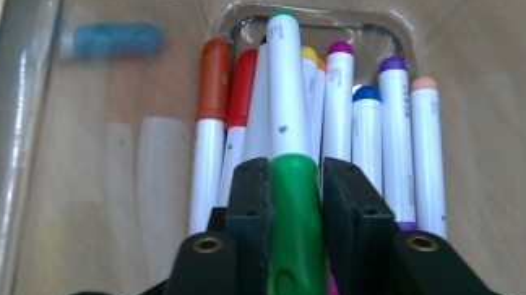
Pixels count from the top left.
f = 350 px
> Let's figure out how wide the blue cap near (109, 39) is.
1.6 cm
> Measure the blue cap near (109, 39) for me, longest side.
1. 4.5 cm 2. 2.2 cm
1
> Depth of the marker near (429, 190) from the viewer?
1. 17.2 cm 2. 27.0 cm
1
